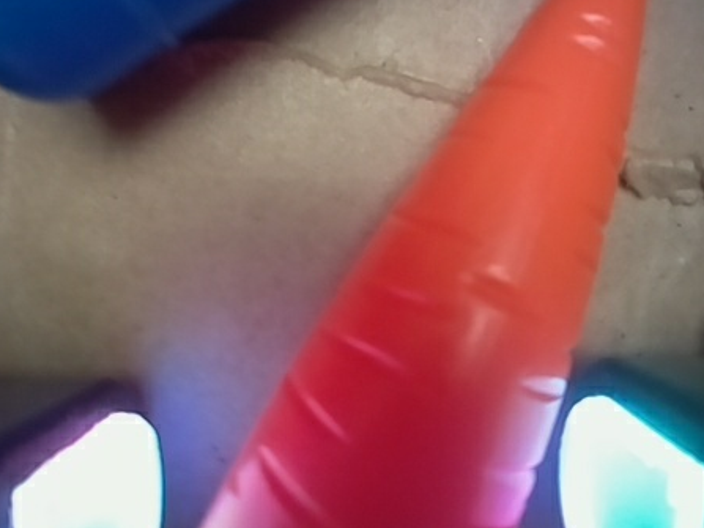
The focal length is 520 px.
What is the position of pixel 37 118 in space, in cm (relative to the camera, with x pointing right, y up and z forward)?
(-4.6, 2.1, 7.1)

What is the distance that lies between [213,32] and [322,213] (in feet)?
0.10

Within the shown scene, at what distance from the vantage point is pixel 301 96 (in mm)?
75

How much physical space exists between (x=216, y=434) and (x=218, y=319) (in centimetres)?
1.7

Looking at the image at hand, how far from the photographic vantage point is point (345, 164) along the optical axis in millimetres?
77

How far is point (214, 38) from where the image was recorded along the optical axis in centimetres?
7.3

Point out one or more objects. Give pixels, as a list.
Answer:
- carrot (466,300)

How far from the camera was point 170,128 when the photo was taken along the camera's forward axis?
0.242 ft

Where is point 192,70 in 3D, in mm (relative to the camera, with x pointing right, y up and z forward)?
(-23, 28, 73)

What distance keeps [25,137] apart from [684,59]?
3.96 inches

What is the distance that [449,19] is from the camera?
7.5 cm

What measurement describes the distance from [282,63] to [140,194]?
28mm

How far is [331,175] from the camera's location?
0.08 metres

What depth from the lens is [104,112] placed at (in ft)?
0.24

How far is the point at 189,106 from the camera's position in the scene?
0.07 metres
